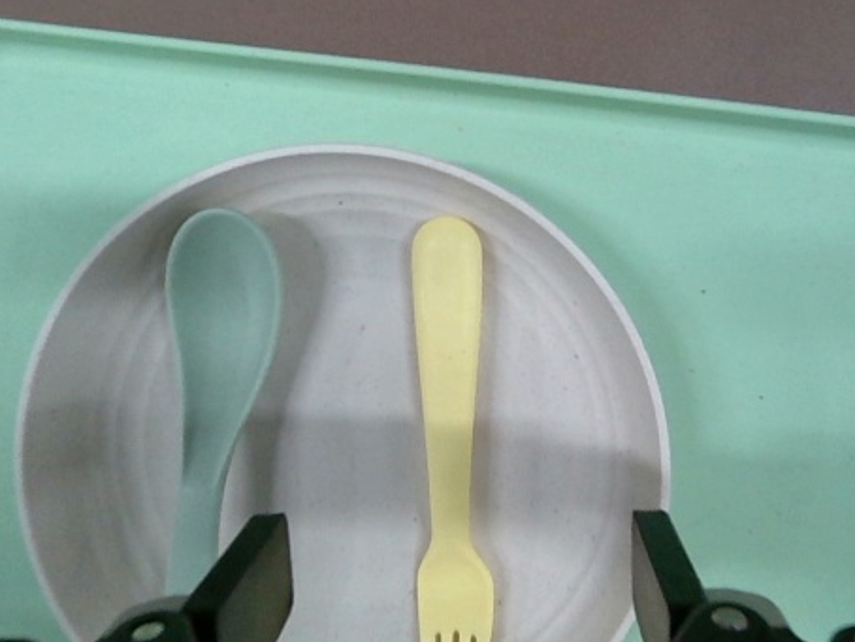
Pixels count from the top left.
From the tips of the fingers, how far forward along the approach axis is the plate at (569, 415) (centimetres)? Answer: 7.8 cm.
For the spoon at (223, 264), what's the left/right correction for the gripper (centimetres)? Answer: Left by 7.6 cm.
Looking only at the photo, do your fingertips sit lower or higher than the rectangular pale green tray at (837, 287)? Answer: Lower.
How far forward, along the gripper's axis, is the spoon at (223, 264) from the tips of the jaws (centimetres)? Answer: 6.6 cm.
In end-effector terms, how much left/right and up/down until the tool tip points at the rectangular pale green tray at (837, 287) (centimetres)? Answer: Right by 11.9 cm; up by 4.6 cm.
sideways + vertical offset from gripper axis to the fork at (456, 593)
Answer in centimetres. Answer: Left by 0.6 cm; down by 5.4 cm.
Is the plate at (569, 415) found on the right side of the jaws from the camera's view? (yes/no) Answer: Yes.
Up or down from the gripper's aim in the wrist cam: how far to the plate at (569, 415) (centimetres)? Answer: Up by 0.3 cm.
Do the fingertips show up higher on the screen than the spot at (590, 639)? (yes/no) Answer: Yes.
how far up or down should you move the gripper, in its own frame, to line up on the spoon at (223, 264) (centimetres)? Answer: Up by 5.5 cm.
